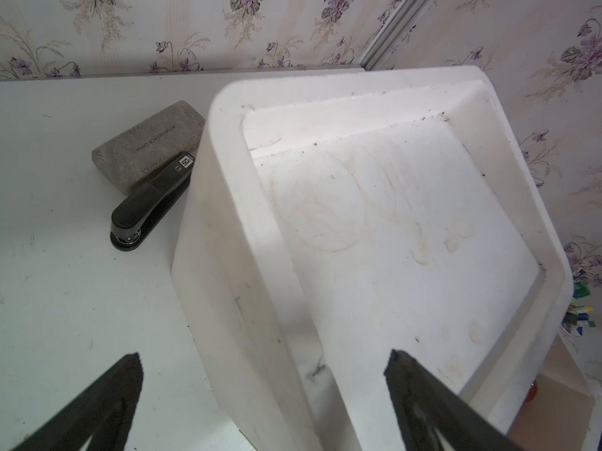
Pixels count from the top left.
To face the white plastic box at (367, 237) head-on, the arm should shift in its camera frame up.
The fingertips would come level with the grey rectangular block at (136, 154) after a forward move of 27.8 cm.
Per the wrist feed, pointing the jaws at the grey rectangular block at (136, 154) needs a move up.
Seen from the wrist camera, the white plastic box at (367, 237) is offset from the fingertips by 6.1 cm to the right.
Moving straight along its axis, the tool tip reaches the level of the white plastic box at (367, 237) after 7.1 cm.
